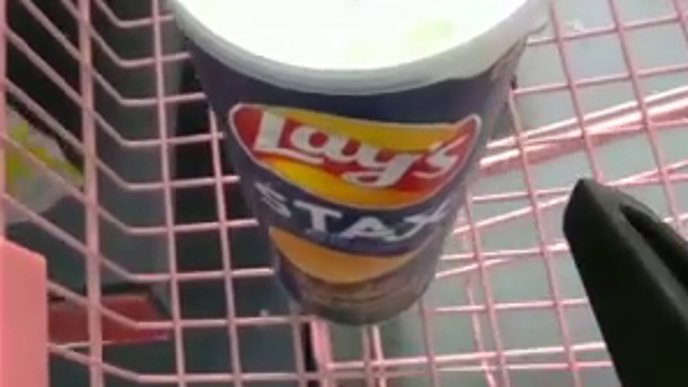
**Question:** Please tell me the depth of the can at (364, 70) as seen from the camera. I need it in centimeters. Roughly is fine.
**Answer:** ~11 cm

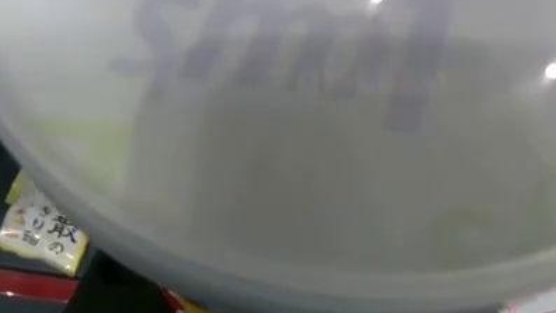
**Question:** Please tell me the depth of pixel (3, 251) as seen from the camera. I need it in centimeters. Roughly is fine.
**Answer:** ~61 cm

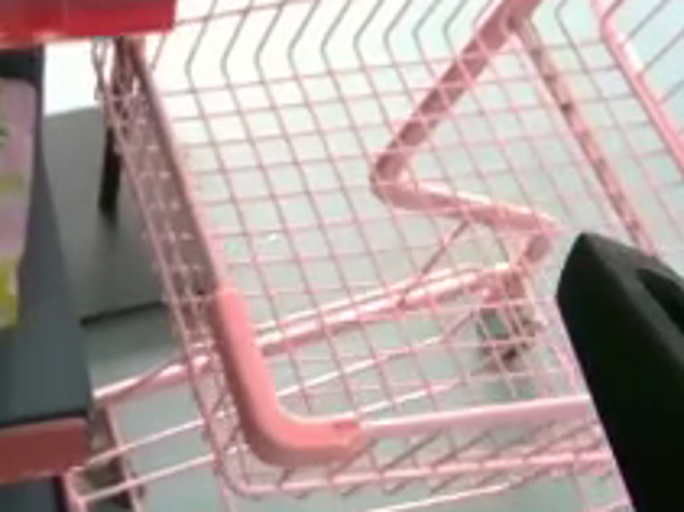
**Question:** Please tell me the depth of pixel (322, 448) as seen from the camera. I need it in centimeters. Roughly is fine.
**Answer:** ~46 cm

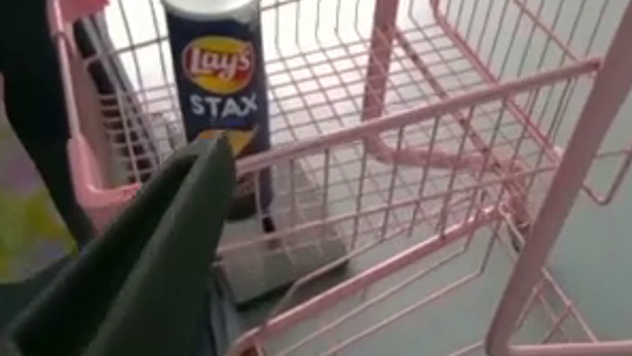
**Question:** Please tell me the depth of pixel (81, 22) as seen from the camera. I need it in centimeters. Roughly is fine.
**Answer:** ~72 cm

